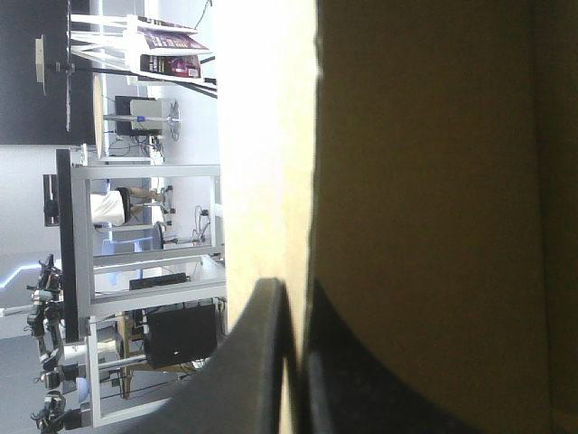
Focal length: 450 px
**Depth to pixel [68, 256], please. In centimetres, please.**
Approximately 128.7cm

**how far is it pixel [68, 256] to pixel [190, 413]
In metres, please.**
Approximately 1.373m

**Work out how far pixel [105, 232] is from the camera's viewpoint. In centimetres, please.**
Approximately 466.4cm

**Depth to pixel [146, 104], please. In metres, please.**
Approximately 4.756m

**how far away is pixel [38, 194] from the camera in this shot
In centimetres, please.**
Approximately 430.5cm

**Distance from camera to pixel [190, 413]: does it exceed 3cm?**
Yes

